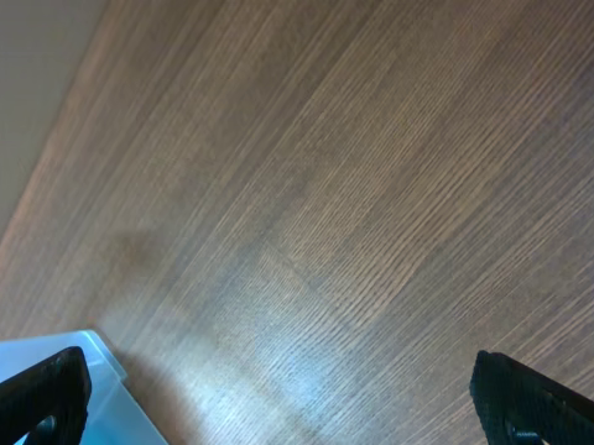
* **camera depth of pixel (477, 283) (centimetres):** 25.8
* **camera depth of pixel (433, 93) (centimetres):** 26.9
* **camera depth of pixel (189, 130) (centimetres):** 35.3
